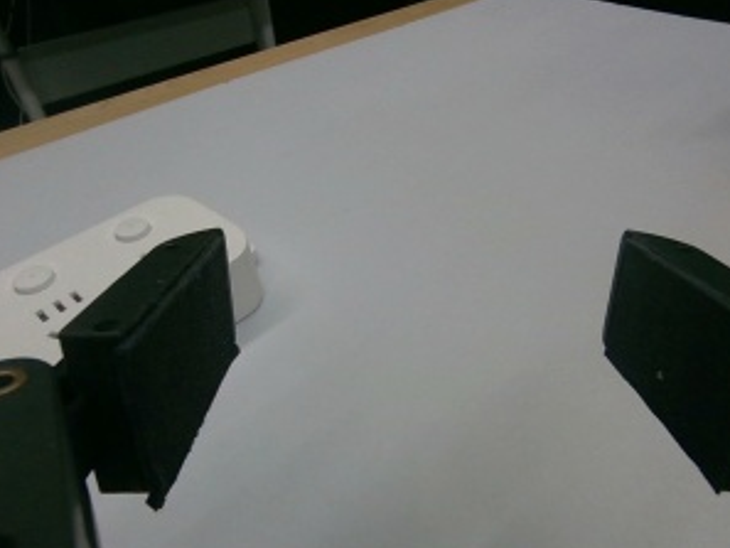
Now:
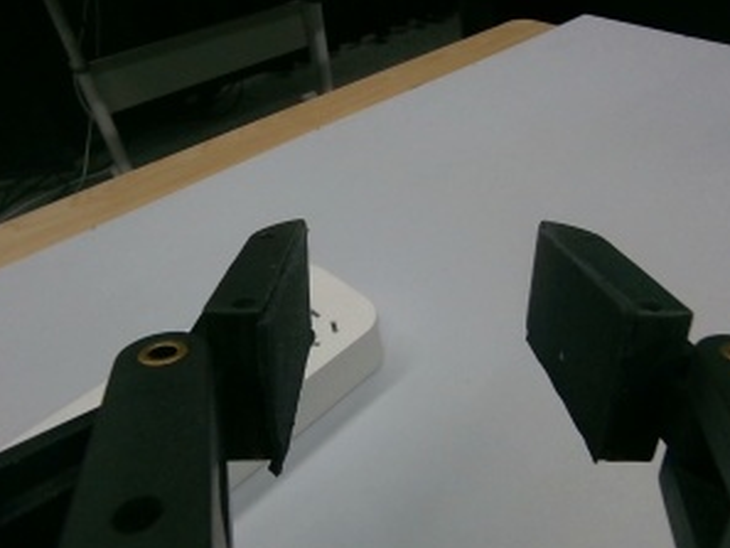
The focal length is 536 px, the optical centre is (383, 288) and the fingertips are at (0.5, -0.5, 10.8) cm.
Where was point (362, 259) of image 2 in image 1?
[252, 202]
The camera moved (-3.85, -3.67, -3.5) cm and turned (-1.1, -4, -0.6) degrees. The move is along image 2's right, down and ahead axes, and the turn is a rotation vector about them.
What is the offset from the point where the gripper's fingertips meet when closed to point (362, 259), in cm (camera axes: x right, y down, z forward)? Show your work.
Same point in image 1: (252, 202)
Lens distortion: small
With the camera's turn undone = (252, 202) rotated by (1.1, 4, 0.6) degrees = (292, 192)
Disparity in x = 292 - 362 = -70 px
Pixels from centre = 292 - 383 = -91 px
Depth = (focal length · move right - pixels from centre · move ahead) / disparity = (536 · (-3.85) - (-91) · (-3.5)) / (-70) = (-2063.6 - 318.5) / (-70) = -2382.1 / (-70) = 34.0 cm
Right of the camera = (x - centre x) · depth / focal length = (362 - 383) · 34.0 / 536 = -1.3 cm
Down from the camera = (y - centre y) · depth / focal length = (259 - 288) · 34.0 / 536 = -1.8 cm
From the fingertips = (right, down, depth) - fingertips = (-1.3, -1.8, 34.0) - (0.5, -0.5, 10.8) = (-1.8, -1.3, 23.2) cm
Between the fingers? no
